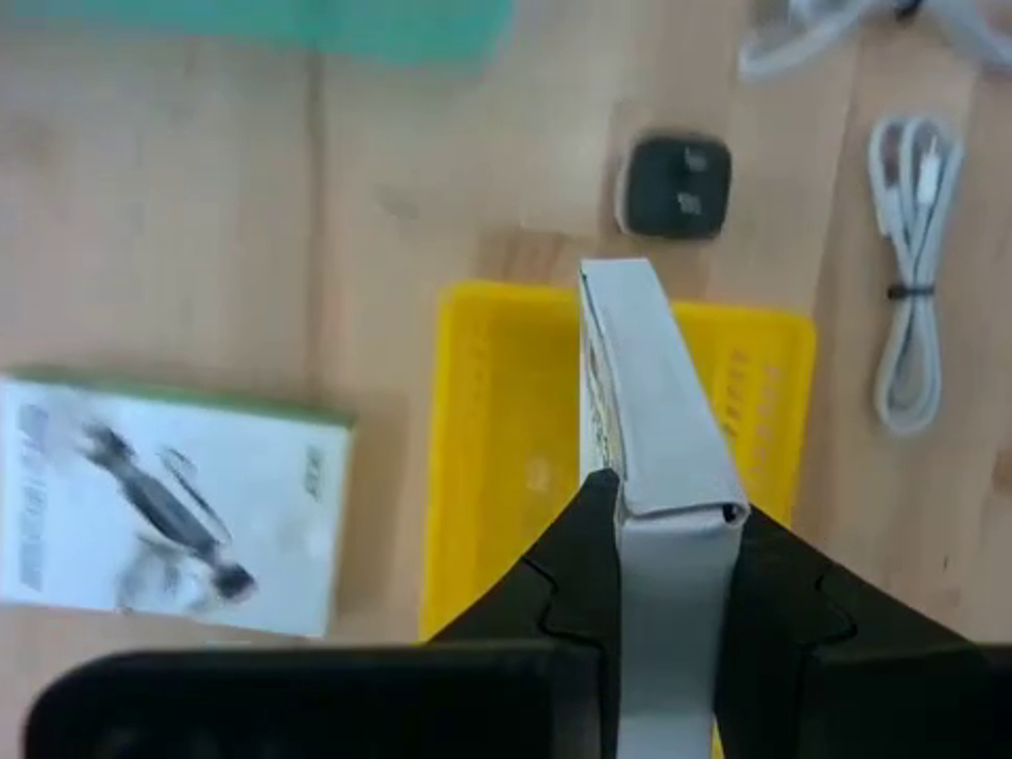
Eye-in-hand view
With the gripper opened to 20 mm, will the black charger block at x=675, y=178 fit between the fingers?
Options: Yes | No
-> No
how far apart the yellow basket at x=507, y=386 and the black charger block at x=675, y=178
Options: 32 mm | 98 mm | 56 mm
-> 98 mm
Is the black charger block at x=675, y=178 farther from the camera than the yellow basket at x=507, y=386, or is it the other way around?
Options: the black charger block | the yellow basket
-> the yellow basket
